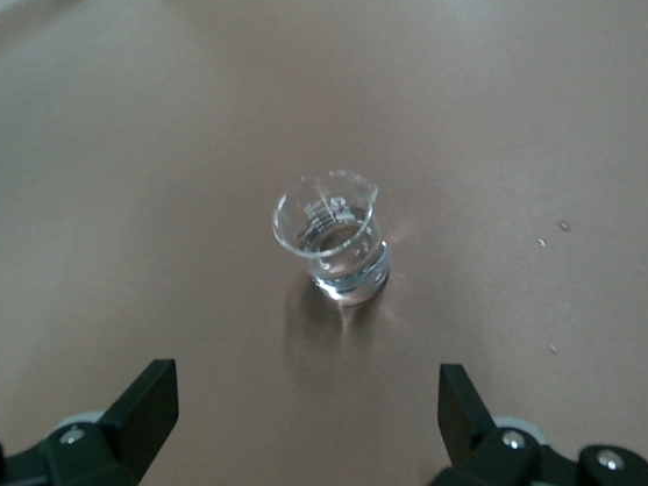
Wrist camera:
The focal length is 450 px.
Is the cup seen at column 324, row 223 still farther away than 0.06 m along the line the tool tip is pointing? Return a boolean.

True

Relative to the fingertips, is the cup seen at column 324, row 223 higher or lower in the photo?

Higher

